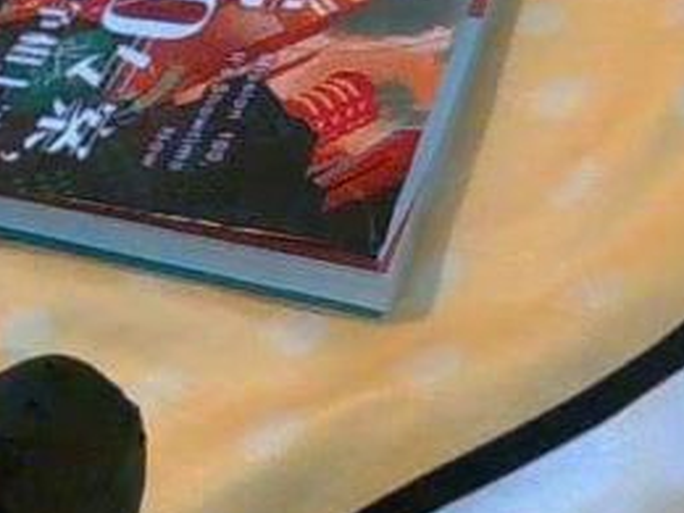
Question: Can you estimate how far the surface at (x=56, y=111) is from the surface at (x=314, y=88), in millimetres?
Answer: 51

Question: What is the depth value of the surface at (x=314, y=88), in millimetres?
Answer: 206

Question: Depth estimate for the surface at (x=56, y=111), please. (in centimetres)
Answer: 21.3

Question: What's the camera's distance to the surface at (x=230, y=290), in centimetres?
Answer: 19.2

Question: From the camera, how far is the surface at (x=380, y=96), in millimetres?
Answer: 202

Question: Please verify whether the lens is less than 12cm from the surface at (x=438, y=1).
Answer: Nope.

